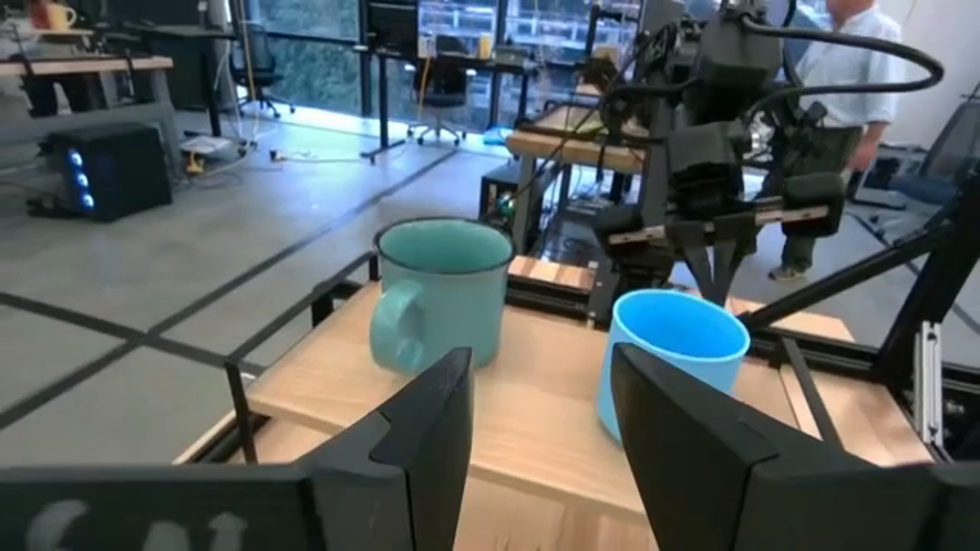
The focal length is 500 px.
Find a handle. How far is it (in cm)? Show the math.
Pixel: (395, 320)
Opposite edges: (370, 329), (418, 327)
Size in pixels = sqrt((418 - 370)^2 + (329 - 327)^2) = 48 px
Actual size: about 3.3 cm
Depth = focal length * actual size / size in pixels = 500 * 3.3 / 48 = 34.4 cm
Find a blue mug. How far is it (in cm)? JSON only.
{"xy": [689, 331], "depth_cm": 35.2}
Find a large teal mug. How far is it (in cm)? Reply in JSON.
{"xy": [447, 254], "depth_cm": 41.8}
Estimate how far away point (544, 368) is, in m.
0.429
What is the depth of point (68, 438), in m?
1.498
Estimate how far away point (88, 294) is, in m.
2.204
